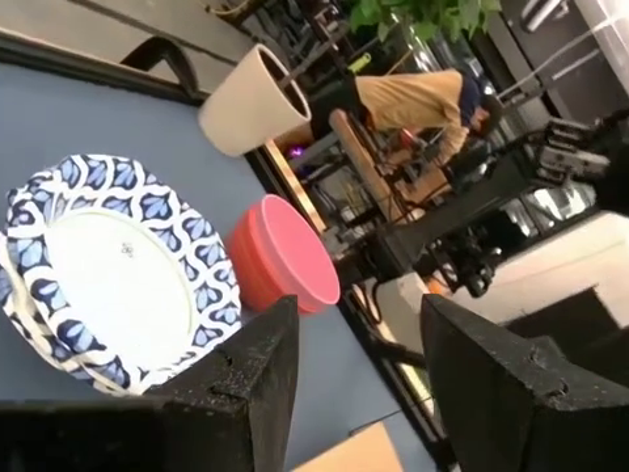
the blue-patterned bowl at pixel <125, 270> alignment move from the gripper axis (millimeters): left 167; down 81
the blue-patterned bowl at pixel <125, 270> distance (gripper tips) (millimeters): 280
